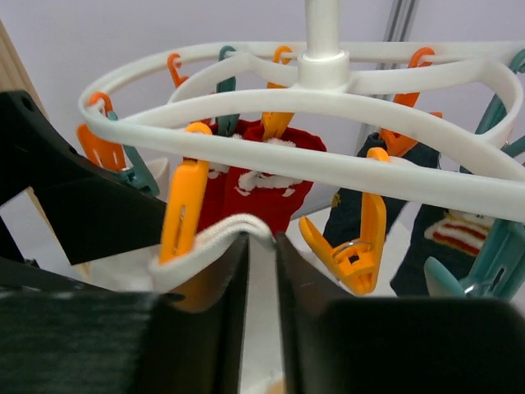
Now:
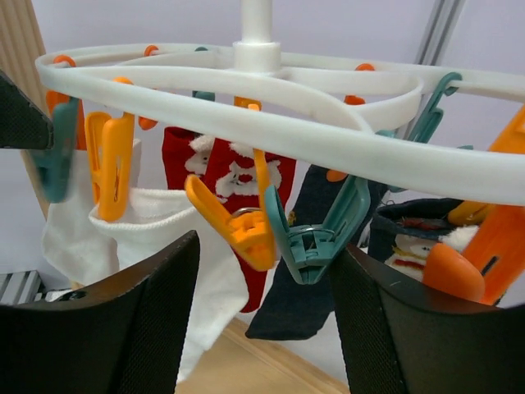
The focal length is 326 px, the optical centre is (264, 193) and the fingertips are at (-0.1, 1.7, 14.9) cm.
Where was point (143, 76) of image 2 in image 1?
[204, 108]
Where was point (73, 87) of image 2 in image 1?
[138, 139]
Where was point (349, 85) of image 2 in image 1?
[422, 83]
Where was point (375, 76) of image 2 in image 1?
[450, 69]
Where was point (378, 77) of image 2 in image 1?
[453, 69]
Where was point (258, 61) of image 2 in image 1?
[332, 77]
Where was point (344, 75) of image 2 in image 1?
[418, 74]
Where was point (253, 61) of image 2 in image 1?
[327, 78]
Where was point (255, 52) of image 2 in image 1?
[328, 67]
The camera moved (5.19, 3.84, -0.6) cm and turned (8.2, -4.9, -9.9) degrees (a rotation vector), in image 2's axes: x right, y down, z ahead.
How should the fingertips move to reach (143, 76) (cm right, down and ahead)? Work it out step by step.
In image 1: (204, 108)
Lens distortion: small
Without the rotation = (204, 108) rotated by (-8.2, 4.9, 9.9) degrees = (245, 150)
Disparity in x = 245 − 143 = 102 px
Pixels from centre = 245 − 264 = -19 px
Depth = (focal length × move right − pixels from centre × move ahead) / disparity = (326 × 5.19 − (-19) × (-0.6)) / 102 = (1691.94 − 11.4) / 102 = 1680.54 / 102 = 16.5 cm
Right of the camera = (x − centre x) × depth / focal length = (143 − 264) × 16.5 / 326 = -6.1 cm
Down from the camera = (y − centre y) × depth / focal length = (76 − 193) × 16.5 / 326 = -5.9 cm
Offset = (right, down, depth) − fingertips = (-6.1, -5.9, 16.5) − (-0.1, 1.7, 14.9) = (-6.0, -7.6, 1.6) cm
Between the fingers? no
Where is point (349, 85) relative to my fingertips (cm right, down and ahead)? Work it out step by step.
In image 1: (422, 83)
Lens distortion: small
Without the rotation = (422, 83) rotated by (-8.2, 4.9, 9.9) degrees = (465, 160)
Disparity in x = 465 − 349 = 116 px
Pixels from centre = 465 − 264 = 201 px
Depth = (focal length × move right − pixels from centre × move ahead) / disparity = (326 × 5.19 − 201 × (-0.6)) / 116 = (1691.94 − (-120.6)) / 116 = 1812.54 / 116 = 15.6 cm
Right of the camera = (x − centre x) × depth / focal length = (349 − 264) × 15.6 / 326 = 4.1 cm
Down from the camera = (y − centre y) × depth / focal length = (85 − 193) × 15.6 / 326 = -5.2 cm
Offset = (right, down, depth) − fingertips = (4.1, -5.2, 15.6) − (-0.1, 1.7, 14.9) = (4.2, -6.9, 0.7) cm
Between the fingers? no
